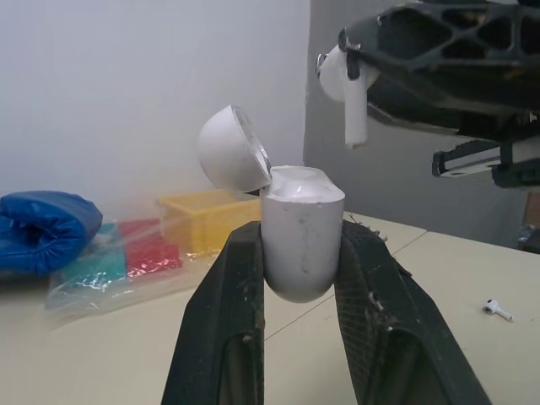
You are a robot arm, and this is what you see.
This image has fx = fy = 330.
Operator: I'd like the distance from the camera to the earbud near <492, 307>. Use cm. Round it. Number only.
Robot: 36
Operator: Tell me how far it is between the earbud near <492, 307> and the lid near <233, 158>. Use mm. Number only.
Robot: 401
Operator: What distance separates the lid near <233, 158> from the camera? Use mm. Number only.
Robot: 74
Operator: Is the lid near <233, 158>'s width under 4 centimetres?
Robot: yep
